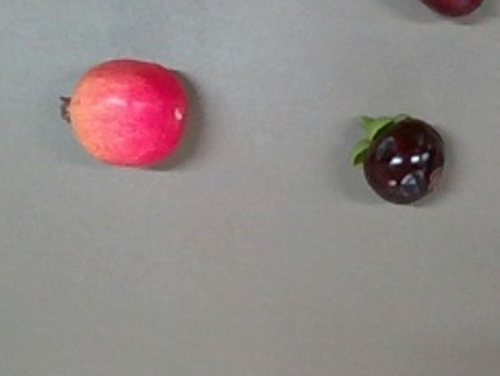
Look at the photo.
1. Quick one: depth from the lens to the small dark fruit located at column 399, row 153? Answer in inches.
21.8 inches
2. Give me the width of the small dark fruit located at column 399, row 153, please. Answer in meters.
0.064 meters
